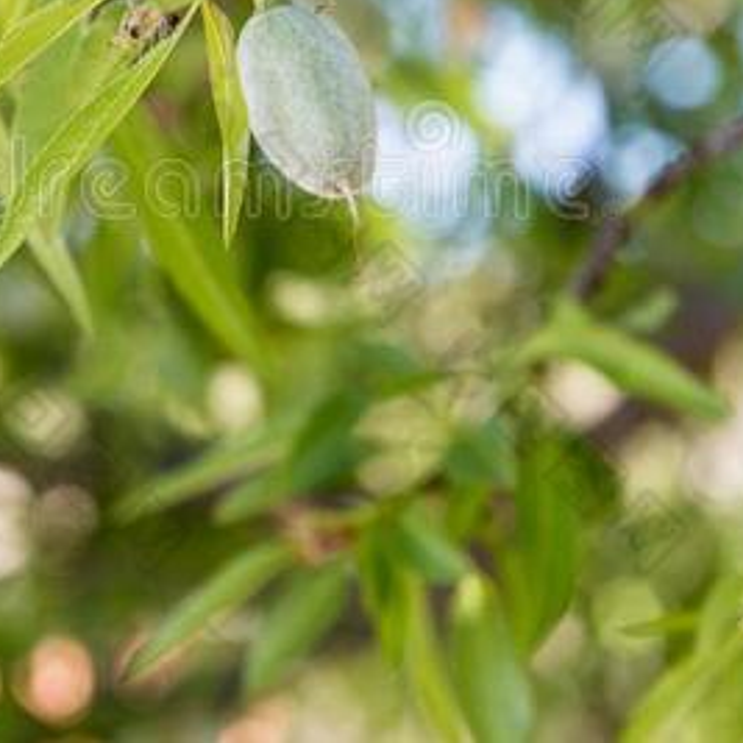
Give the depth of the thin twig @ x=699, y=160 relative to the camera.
0.60 m
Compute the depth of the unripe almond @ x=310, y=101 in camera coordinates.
0.43 m
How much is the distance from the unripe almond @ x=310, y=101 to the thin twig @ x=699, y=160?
0.19 m
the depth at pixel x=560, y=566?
0.57 m
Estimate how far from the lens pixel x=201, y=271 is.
0.55 m
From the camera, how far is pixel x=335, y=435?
0.60 m
